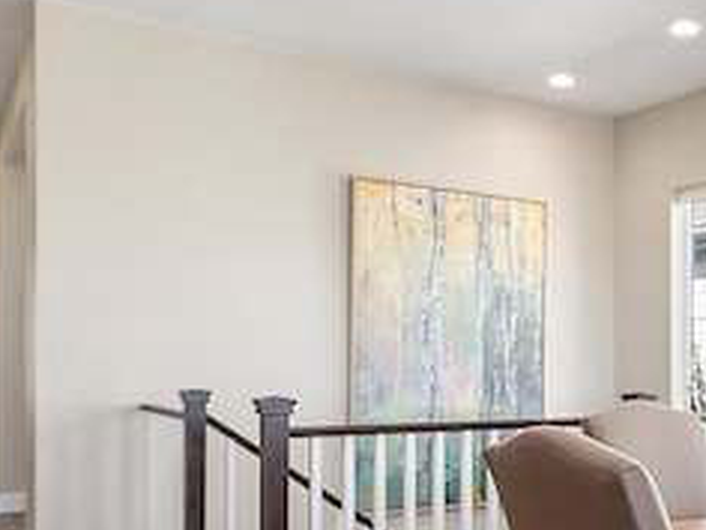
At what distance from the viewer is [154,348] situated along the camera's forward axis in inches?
199

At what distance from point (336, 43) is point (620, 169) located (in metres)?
2.18

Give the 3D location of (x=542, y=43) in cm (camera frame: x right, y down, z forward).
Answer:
(102, -117, 492)

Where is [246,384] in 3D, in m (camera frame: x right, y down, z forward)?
(-0.52, 0.66, 5.21)

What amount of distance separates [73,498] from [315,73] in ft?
8.42

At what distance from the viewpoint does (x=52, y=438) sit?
4.82m

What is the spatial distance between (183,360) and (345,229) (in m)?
1.15

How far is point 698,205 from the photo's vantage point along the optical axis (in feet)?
18.5

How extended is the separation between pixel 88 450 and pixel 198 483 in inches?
36.3

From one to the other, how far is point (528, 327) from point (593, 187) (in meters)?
1.14

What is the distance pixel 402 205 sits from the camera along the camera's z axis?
5567 mm

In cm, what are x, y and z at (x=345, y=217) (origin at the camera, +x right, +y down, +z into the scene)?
(0, -26, 550)

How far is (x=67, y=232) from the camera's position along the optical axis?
491 centimetres

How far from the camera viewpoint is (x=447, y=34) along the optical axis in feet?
16.1

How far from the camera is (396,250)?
552 cm

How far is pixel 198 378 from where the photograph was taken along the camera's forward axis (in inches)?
202

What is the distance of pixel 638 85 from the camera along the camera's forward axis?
550cm
